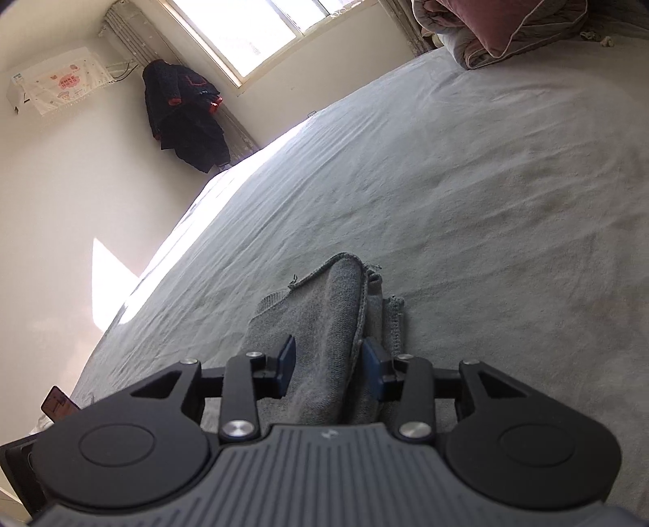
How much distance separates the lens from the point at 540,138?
0.263 m

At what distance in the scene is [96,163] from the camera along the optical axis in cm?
159.0

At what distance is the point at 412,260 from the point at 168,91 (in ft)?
8.165

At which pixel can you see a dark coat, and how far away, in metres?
(187, 118), 1.976 metres

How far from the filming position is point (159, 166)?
81.05 inches

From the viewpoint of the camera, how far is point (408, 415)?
0.062 meters

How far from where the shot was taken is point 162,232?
1.978m

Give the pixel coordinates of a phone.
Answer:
(59, 405)

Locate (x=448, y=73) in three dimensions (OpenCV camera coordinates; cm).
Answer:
(32.0, -51.6, 62.9)

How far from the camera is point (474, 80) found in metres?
0.498

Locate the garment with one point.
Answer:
(325,308)

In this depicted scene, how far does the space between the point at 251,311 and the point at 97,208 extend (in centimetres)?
192.1

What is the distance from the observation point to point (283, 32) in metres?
1.878

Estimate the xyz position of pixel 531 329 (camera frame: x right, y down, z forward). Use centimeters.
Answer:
(13.2, 3.9, 16.1)

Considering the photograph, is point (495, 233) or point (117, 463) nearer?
point (117, 463)

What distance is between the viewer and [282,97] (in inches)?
86.10

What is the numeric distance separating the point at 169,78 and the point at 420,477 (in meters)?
2.714

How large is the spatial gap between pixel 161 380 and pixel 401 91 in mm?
912

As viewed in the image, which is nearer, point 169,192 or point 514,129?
point 514,129

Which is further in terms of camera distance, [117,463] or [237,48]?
[237,48]
